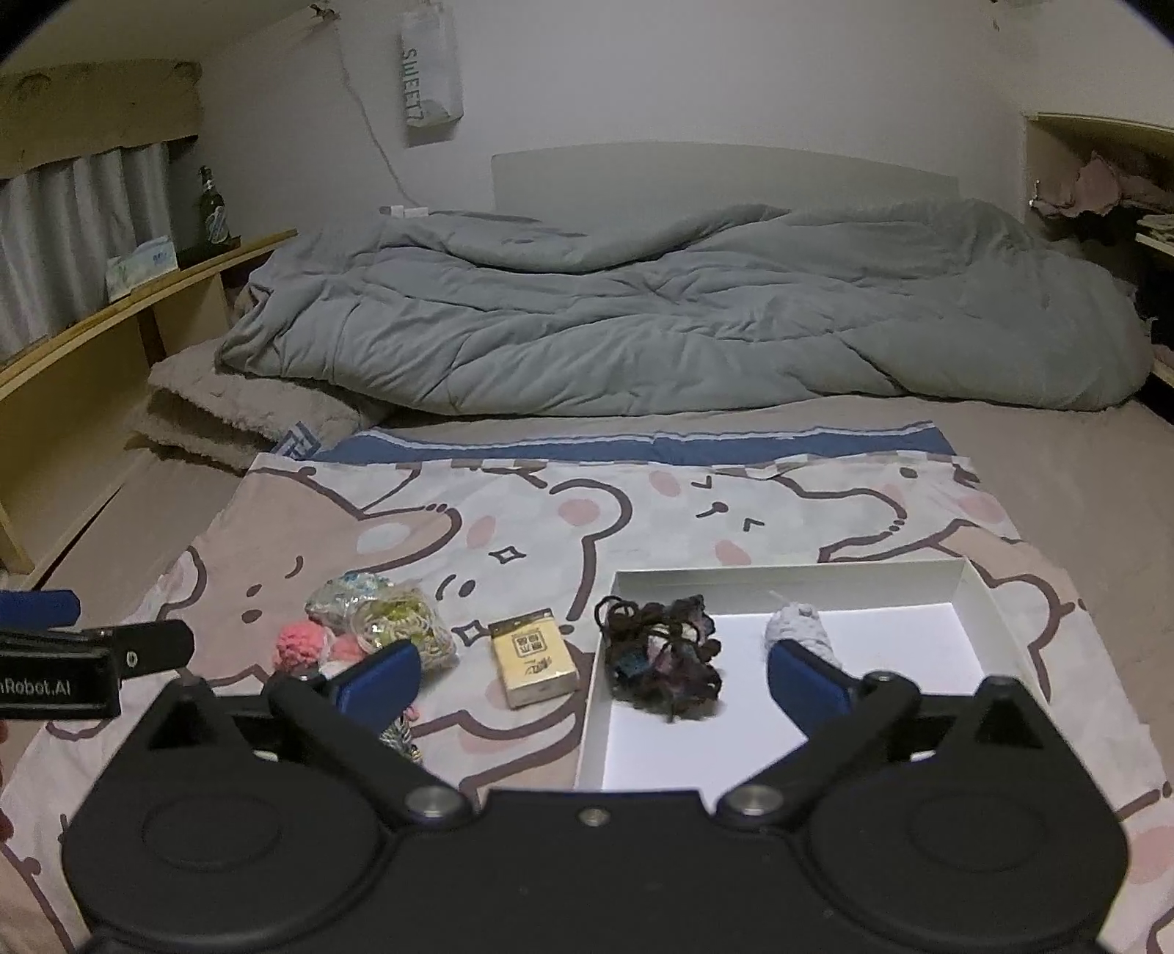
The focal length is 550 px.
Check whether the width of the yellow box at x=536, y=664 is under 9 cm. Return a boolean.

true

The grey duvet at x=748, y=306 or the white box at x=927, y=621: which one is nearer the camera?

I'd say the white box.

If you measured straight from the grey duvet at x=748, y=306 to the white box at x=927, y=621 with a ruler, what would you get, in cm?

approx 59.4 cm

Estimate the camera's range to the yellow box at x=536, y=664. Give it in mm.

391 mm or so.

